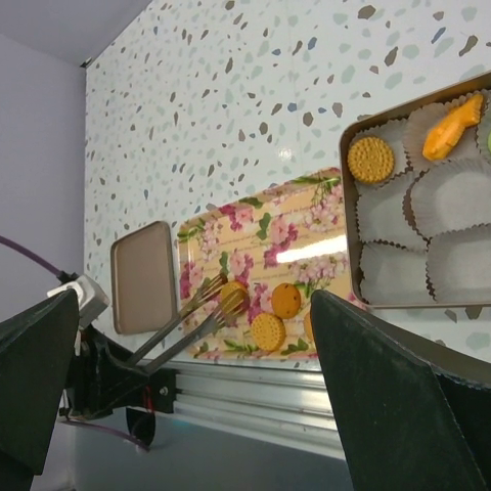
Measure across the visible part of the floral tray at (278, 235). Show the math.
Physical size ≈ 21.3 cm
Opposite edges: (256, 195), (274, 358)
Apparent size = √((274 - 256)² + (358 - 195)²) = 164 px
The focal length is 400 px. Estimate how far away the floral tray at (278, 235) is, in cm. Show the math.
Distance from the camera = focal length · physical size / apparent size = 400 · 21.3 / 164 = 52.0 cm
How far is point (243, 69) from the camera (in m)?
0.596
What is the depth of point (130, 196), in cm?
80.4
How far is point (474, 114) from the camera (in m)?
0.340
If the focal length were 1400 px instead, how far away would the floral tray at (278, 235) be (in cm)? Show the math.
Distance from the camera = focal length · physical size / apparent size = 1400 · 21.3 / 164 = 181.8 cm
